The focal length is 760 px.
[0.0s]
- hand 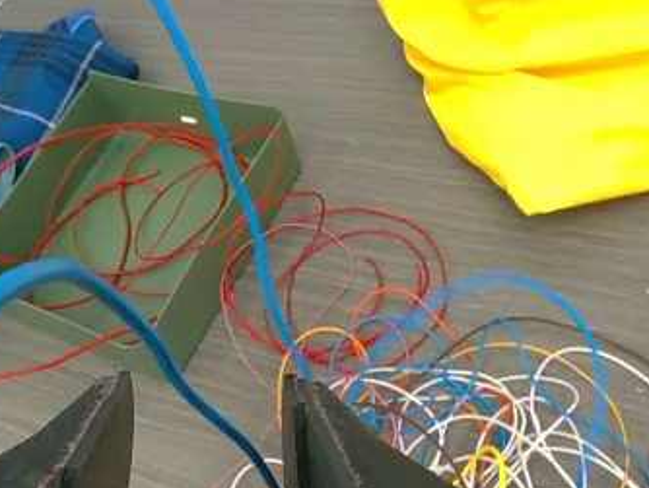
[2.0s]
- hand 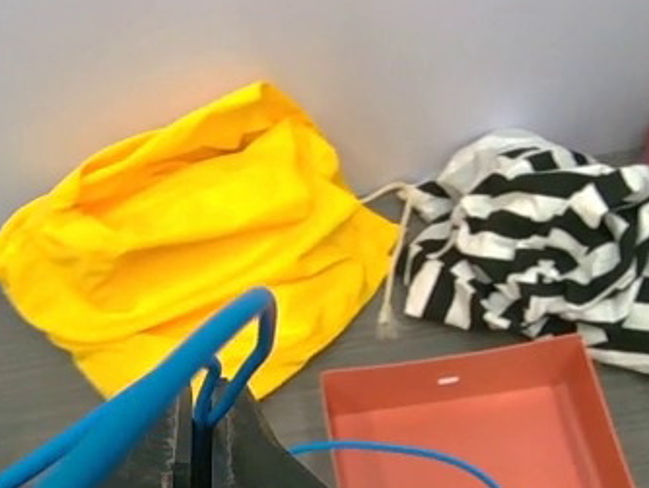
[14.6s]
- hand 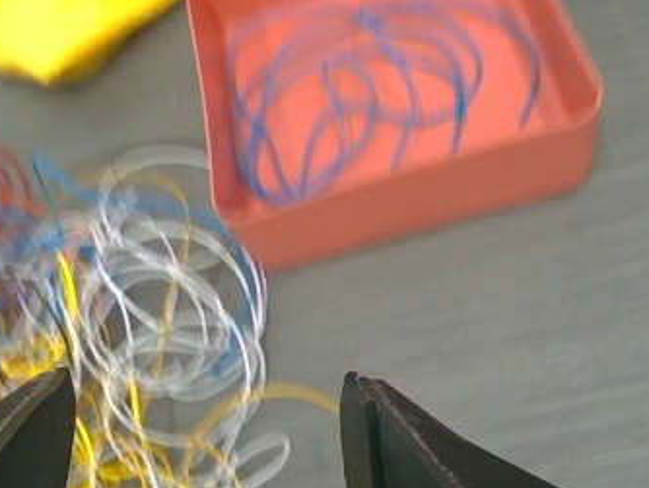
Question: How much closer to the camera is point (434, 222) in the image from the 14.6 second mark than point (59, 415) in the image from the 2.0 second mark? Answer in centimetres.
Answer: 21.2

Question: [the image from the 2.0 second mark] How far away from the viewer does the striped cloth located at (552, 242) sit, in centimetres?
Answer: 57.0

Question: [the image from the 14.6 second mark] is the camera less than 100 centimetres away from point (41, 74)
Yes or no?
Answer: Yes

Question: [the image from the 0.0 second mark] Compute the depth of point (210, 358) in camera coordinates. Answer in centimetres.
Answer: 50.9

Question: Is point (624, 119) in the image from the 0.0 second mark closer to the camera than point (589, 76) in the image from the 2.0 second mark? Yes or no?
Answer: Yes

